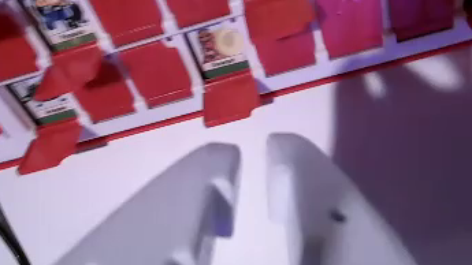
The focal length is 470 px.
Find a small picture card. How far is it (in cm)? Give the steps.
Position in the image: (54, 8)
Endpoints: (36, 26), (86, 8)
Size in pixels = sqrt((86 - 36)^2 + (26 - 8)^2) = 53 px
True size ≈ 2.6 cm
Distance = focal length * true size / size in pixels = 470 * 2.6 / 53 = 23.1 cm
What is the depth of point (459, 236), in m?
0.228
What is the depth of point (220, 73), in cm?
23.6
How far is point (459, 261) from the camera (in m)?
0.227
